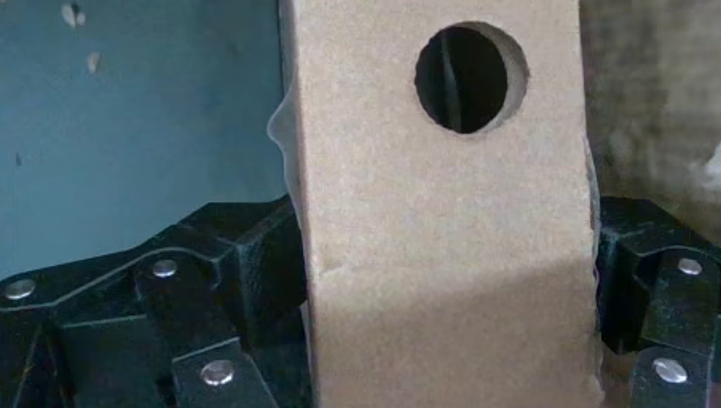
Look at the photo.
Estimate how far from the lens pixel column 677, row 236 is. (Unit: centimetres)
12.2cm
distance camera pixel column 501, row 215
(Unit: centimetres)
12.0cm
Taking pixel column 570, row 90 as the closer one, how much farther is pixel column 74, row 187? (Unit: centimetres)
19.0cm
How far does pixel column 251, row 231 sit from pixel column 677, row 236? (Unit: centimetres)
7.6cm
